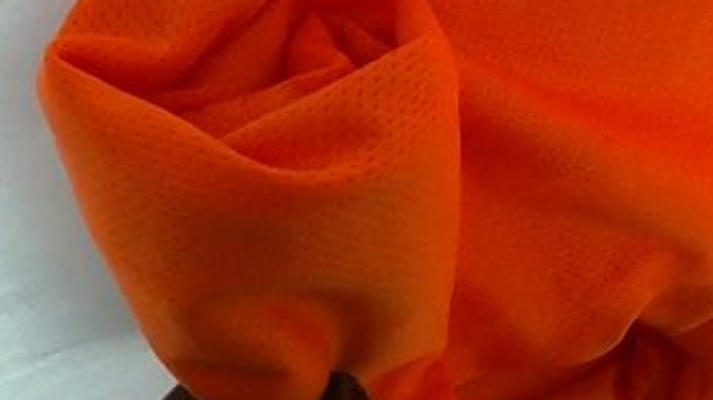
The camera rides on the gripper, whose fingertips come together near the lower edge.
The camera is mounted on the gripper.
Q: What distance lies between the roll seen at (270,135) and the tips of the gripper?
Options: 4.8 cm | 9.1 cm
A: 4.8 cm
